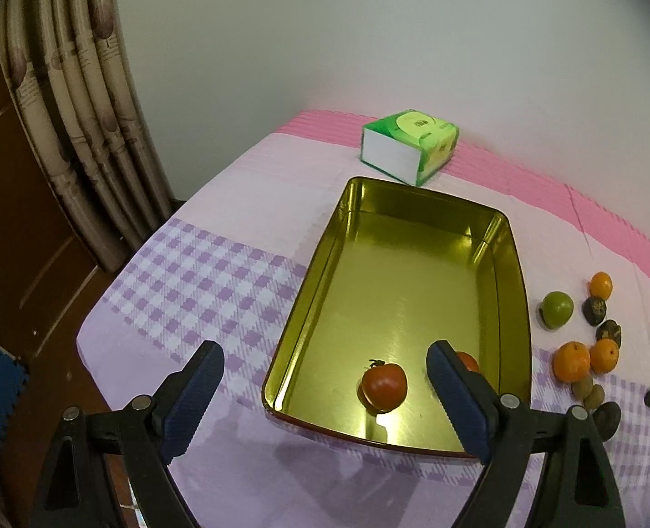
the gold metal tin at <418, 276> z-depth ... 260 mm
the checked purple cloth at <200, 285> distance from lens ... 257 mm
depth reading for the green fruit at <557, 309> ... 202 mm
the green tissue pack at <412, 144> distance from viewpoint ... 317 mm
foreground pick, the spot at pixel <501, 269> vs the spot at pixel <248, 382> ... the spot at pixel <248, 382>
shallower of the spot at pixel <306, 287> and the spot at pixel <319, 87> ... the spot at pixel <306, 287>
the spot at pixel <230, 352> observed depth ... 214 mm
distant one of the spot at pixel <191, 270>, the spot at pixel <327, 488> ... the spot at pixel <191, 270>
